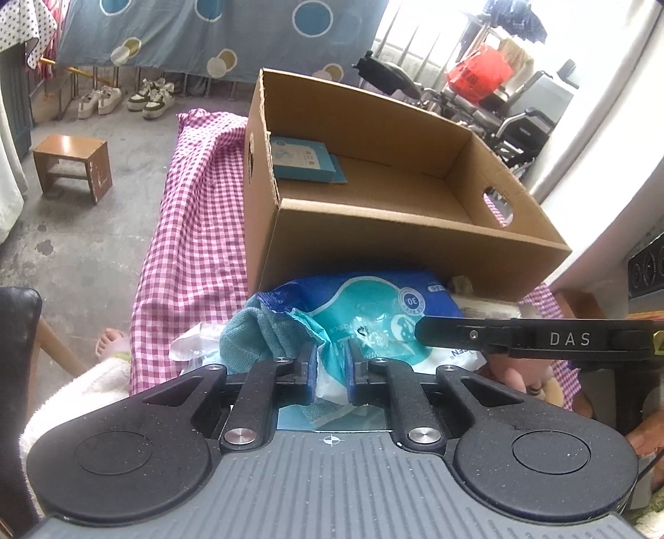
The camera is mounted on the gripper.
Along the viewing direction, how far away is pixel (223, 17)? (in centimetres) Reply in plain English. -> From where the picture was taken, pixel (223, 17) is about 107.4 cm away.
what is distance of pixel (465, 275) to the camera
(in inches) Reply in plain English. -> The distance between the lens and pixel (465, 275) is 11.1 in.
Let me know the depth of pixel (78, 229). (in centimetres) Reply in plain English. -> The camera is separated from pixel (78, 229) by 71.2 cm.
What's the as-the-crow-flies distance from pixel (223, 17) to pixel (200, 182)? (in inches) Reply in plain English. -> The distance of pixel (223, 17) from pixel (200, 182) is about 57.5 in.
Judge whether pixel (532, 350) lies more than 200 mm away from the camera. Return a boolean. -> False
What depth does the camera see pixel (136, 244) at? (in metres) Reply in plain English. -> Looking through the camera, pixel (136, 244) is about 0.770 m away.
